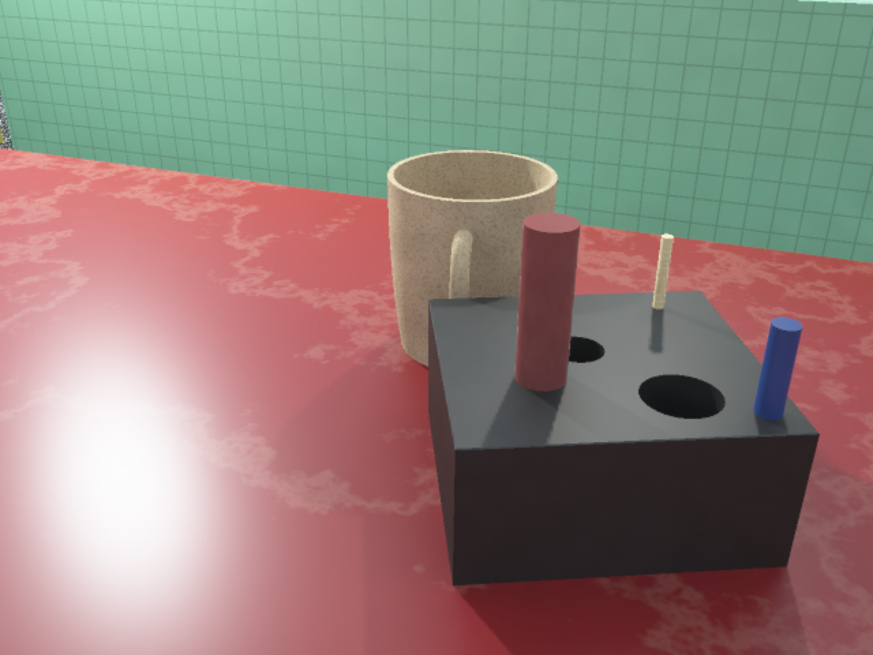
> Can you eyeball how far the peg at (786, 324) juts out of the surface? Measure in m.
0.039
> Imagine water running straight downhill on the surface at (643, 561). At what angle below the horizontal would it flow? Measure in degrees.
90
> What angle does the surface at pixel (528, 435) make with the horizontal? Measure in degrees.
0
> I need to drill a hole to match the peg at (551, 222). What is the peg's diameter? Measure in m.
0.022
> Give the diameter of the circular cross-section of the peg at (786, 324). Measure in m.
0.011
